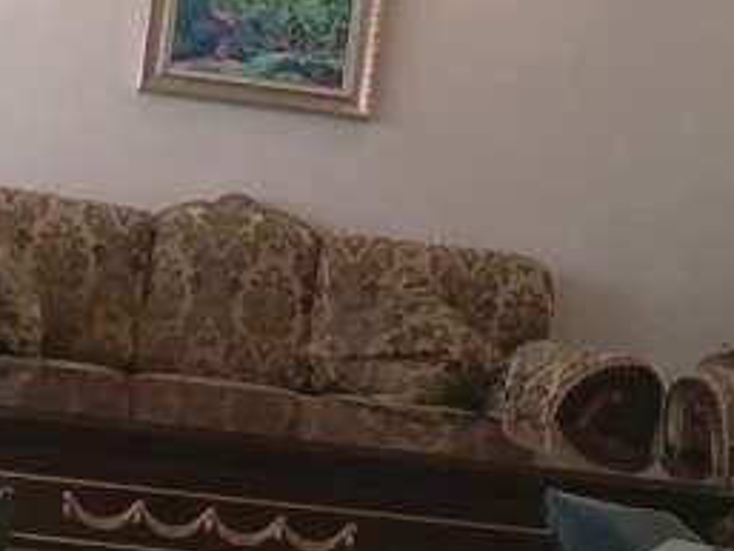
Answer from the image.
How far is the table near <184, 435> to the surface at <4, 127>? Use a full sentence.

The distance of the table near <184, 435> from the surface at <4, 127> is about 2.34m.

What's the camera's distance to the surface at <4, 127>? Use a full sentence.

From the viewpoint of this photo, the surface at <4, 127> is 3.67m away.

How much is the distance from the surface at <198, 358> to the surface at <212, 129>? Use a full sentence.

The distance of the surface at <198, 358> from the surface at <212, 129> is about 0.84m.

